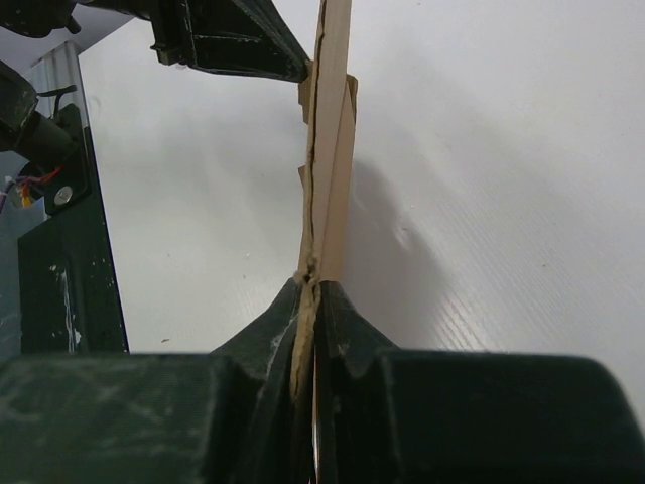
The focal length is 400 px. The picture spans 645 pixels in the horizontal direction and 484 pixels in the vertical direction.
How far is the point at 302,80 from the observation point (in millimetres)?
276

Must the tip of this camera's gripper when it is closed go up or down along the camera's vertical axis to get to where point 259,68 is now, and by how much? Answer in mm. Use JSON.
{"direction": "up", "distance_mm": 138}

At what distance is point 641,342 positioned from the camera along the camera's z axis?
273mm

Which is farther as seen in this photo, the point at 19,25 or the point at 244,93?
the point at 244,93

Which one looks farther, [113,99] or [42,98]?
[42,98]

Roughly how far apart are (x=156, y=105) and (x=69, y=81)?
22.3cm

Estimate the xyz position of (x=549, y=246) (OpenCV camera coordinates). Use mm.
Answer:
(186, 6, 317)

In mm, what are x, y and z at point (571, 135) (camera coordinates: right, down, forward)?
(224, -92, 348)

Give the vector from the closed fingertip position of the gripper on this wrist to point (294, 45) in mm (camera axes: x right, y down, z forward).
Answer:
(-15, -150, 119)

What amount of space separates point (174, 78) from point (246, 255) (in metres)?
0.326

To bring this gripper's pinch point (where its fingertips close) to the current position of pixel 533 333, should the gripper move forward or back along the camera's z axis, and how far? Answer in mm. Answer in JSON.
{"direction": "forward", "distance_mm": 147}

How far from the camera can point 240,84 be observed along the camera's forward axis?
51.8cm

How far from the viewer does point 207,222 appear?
44.0 centimetres

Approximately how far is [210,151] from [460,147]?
0.289 meters

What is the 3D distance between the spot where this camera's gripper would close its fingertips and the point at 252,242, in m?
0.269

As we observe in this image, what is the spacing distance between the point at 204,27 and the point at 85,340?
34.6 centimetres

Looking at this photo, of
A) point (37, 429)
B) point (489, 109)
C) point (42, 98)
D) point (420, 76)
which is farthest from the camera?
point (42, 98)

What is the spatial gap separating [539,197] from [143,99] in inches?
20.87

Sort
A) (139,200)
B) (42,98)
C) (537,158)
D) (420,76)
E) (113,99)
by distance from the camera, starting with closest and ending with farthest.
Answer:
(537,158), (420,76), (139,200), (113,99), (42,98)

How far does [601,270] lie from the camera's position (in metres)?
0.299

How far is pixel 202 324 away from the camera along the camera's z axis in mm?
390

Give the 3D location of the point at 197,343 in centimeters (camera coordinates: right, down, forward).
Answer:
(-11.9, 10.1, 38.3)

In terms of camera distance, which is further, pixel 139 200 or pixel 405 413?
pixel 139 200

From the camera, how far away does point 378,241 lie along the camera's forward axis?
36.6 centimetres

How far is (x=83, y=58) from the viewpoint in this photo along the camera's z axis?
26.67 inches

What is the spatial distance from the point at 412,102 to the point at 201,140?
261 millimetres

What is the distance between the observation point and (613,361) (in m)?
0.274
